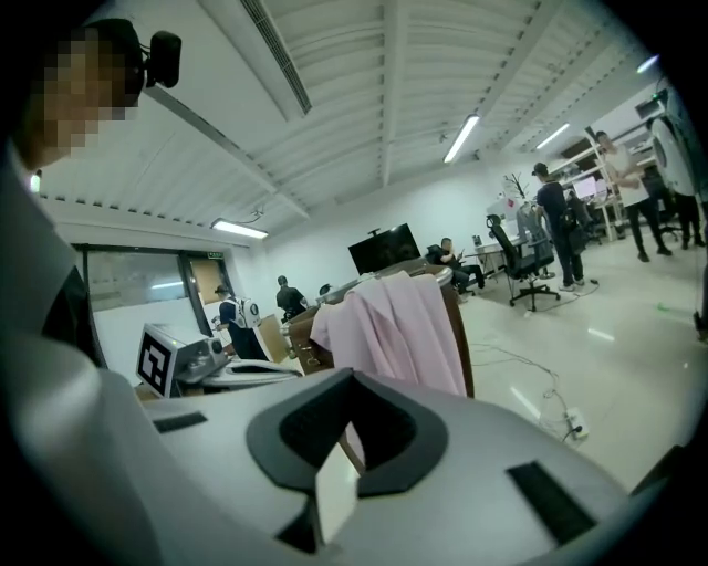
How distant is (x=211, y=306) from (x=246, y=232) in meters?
1.480

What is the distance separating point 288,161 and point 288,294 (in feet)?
7.313

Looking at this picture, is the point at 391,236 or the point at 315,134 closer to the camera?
the point at 315,134

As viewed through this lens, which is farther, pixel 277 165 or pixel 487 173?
pixel 487 173

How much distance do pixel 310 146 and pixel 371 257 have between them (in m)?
2.007

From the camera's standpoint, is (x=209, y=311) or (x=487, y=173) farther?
(x=487, y=173)

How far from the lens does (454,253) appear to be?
9.726ft

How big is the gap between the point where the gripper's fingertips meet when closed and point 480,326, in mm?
2309

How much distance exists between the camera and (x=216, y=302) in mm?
2566

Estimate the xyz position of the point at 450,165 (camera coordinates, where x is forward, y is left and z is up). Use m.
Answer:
(3.080, -2.228, 2.670)

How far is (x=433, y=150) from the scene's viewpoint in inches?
103.34

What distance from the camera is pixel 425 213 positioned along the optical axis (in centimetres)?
326.8

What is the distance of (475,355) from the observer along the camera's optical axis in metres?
1.348

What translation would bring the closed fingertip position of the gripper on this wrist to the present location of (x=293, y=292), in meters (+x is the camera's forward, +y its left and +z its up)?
(2.941, 1.140, -0.170)

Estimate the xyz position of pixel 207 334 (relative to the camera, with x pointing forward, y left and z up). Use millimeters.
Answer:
(2181, 2452, -900)

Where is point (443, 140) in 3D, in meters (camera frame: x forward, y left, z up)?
(1.902, -1.342, 2.117)

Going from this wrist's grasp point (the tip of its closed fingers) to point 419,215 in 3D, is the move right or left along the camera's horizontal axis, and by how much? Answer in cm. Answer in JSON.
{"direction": "right", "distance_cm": 140.3}

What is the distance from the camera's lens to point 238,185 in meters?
1.879

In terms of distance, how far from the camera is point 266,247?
12.192 feet

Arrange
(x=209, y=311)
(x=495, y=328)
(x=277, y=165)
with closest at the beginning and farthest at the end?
1. (x=495, y=328)
2. (x=277, y=165)
3. (x=209, y=311)

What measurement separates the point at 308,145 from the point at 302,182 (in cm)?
79.4

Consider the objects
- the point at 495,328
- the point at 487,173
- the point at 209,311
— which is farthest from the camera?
the point at 487,173

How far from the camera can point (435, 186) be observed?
3185 millimetres

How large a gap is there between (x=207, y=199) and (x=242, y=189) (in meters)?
0.543

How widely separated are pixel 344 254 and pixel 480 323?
107.98 inches

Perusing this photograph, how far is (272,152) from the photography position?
5.325 ft

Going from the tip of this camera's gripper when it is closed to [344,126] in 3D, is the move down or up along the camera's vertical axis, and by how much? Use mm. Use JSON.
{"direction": "up", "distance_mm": 1975}
